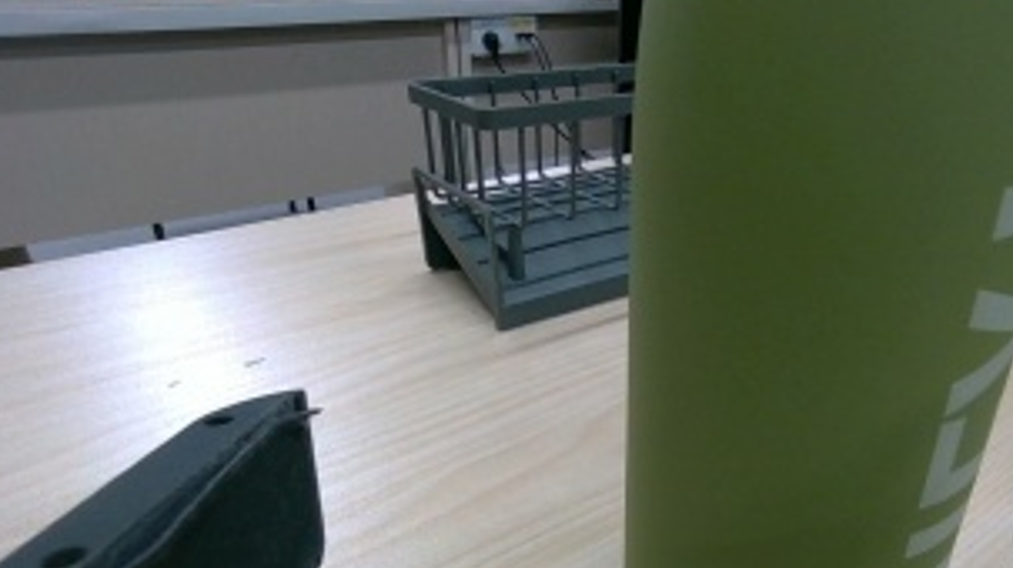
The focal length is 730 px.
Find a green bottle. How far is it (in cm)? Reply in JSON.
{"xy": [864, 85], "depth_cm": 9.0}
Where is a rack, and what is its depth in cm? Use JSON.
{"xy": [556, 262], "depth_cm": 38.2}
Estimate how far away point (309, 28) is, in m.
1.46
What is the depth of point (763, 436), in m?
0.12
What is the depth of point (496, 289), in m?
0.35
